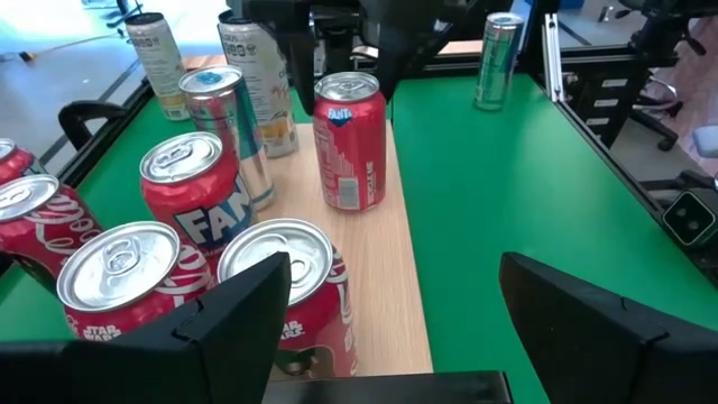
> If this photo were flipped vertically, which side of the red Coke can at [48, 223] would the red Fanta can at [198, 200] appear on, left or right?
right
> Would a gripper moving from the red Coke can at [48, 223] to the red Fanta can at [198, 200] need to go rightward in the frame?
yes
